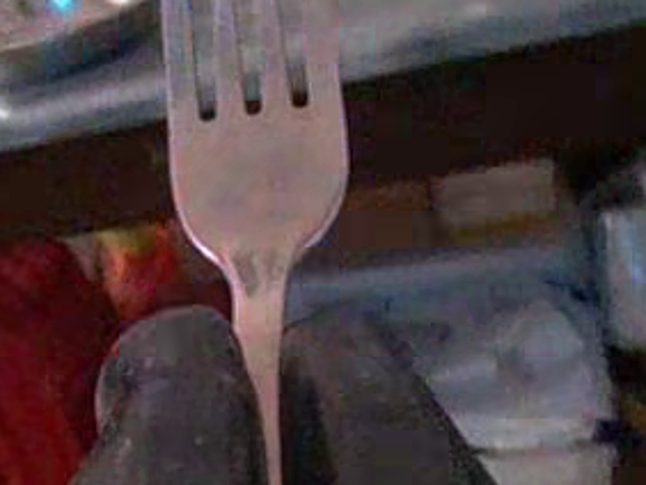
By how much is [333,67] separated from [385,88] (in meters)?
0.38

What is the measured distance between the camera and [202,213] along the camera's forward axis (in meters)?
0.12

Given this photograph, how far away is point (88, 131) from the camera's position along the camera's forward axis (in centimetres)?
50.9

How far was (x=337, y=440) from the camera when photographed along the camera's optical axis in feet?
0.24

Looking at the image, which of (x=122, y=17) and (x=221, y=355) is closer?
(x=221, y=355)

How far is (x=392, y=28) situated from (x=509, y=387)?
0.53 metres

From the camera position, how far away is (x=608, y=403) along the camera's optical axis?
0.91 metres

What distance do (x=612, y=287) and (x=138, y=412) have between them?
3.290ft

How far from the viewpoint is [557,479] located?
0.95 m

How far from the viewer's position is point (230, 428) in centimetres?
7.2

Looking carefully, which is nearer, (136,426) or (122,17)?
(136,426)

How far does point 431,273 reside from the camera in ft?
3.54

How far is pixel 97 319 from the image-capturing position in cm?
92.9

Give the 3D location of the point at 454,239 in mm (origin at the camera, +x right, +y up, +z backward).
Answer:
(150, 3, -1122)

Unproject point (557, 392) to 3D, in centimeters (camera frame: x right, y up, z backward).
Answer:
(22.2, -14.5, -92.1)

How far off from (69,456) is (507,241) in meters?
0.55

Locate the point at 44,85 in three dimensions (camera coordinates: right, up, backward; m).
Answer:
(-0.168, 0.095, -0.551)

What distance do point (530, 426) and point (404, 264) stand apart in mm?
261

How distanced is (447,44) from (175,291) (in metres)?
0.77

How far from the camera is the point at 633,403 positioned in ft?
3.65
